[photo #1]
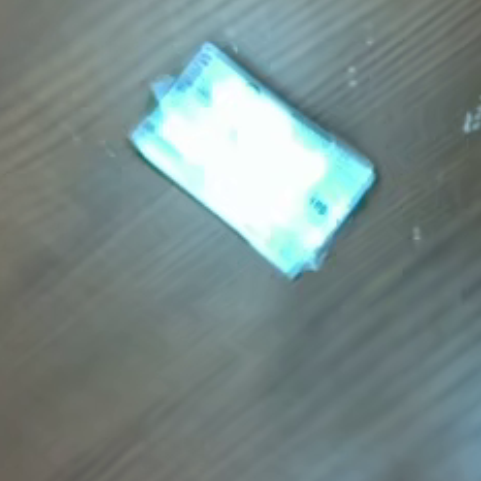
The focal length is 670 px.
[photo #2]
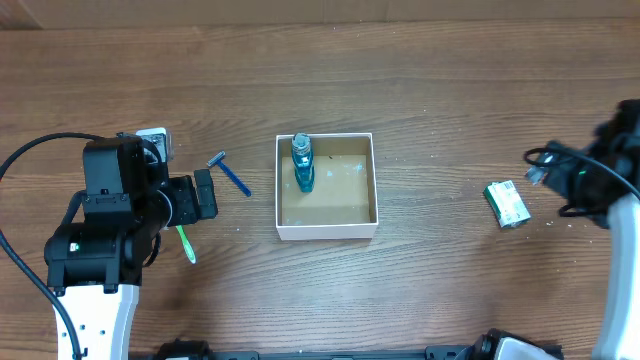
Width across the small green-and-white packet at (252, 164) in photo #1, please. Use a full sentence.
The small green-and-white packet at (252, 164) in photo #1 is approximately 5.1 cm in width.

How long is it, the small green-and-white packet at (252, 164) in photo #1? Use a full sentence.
Based on the photo, the length of the small green-and-white packet at (252, 164) in photo #1 is estimated at 10.2 cm.

